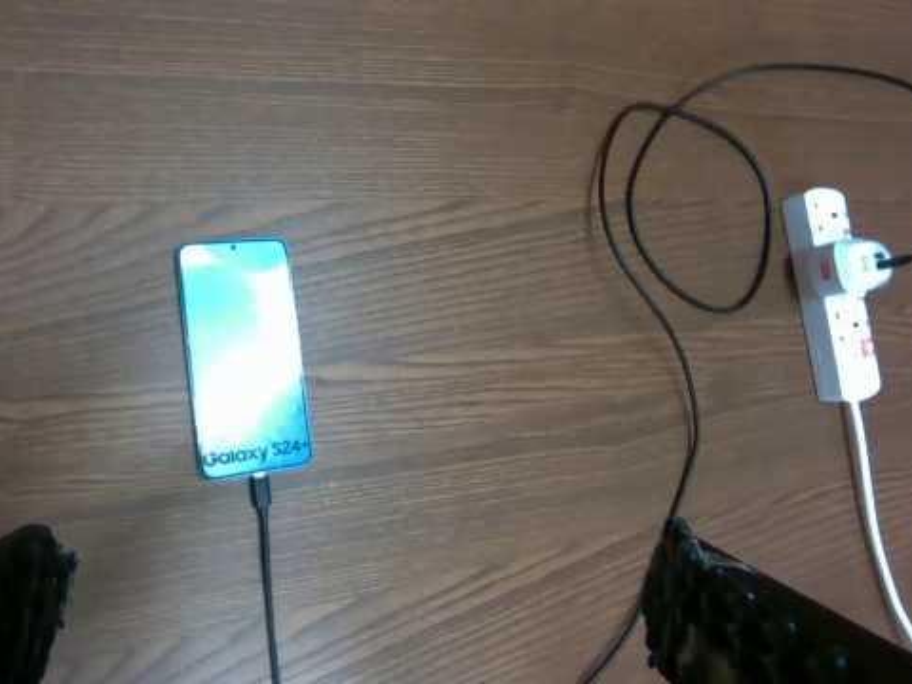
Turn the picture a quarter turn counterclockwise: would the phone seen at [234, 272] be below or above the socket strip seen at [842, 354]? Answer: below
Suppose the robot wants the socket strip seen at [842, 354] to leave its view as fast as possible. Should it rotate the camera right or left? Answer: left
